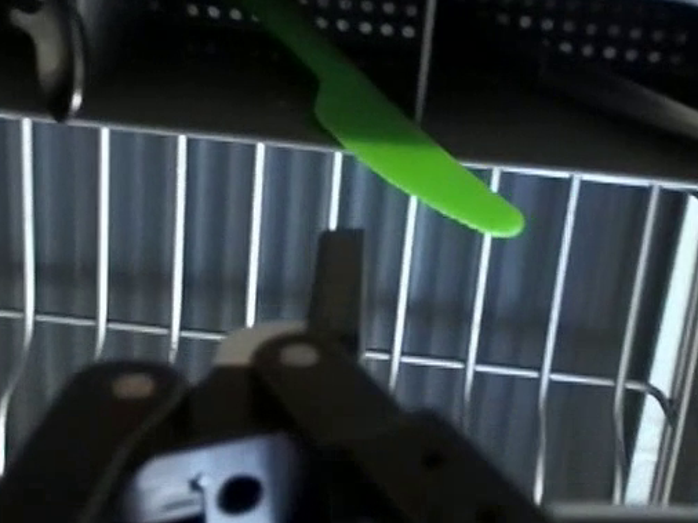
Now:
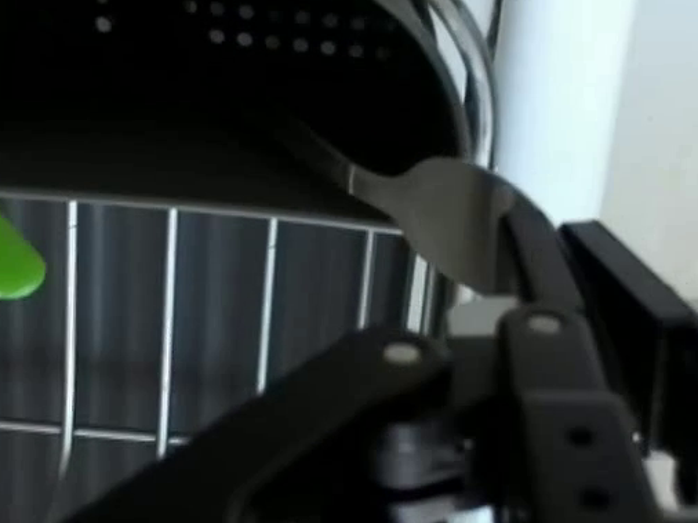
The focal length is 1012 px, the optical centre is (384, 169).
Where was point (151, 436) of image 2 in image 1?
[463, 364]
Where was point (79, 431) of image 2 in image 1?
[403, 358]
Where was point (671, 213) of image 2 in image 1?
out of view
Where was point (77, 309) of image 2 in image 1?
[410, 264]
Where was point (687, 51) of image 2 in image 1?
out of view
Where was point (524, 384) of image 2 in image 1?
on the gripper
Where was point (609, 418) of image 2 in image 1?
on the gripper
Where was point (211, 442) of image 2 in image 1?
on the gripper
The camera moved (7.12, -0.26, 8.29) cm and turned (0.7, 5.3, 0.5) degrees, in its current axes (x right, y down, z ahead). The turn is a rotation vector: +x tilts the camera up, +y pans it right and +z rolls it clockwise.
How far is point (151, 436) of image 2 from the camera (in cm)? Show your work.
In image 1: (463, 364)
Lens distortion: small
Corrected for the turn = (463, 364) rotated by (-0.7, -5.3, -0.5) degrees = (371, 376)
Shift in x = 371 - 151 = 220 px
Pixels from centre = 371 - 384 = -13 px
Depth = (focal length * move right - pixels from centre * move ahead) / shift = (1012 * 7.12 - (-13) * 8.29) / 220 = (7205.44 - (-107.77)) / 220 = 7313.21 / 220 = 33.2 cm
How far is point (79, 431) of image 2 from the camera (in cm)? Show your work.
In image 1: (403, 358)
Lens distortion: small
Corrected for the turn = (403, 358) rotated by (-0.7, -5.3, -0.5) degrees = (311, 372)
Shift in x = 311 - 79 = 232 px
Pixels from centre = 311 - 384 = -73 px
Depth = (focal length * move right - pixels from centre * move ahead) / shift = (1012 * 7.12 - (-73) * 8.29) / 232 = (7205.44 - (-605.17)) / 232 = 7810.61 / 232 = 33.7 cm
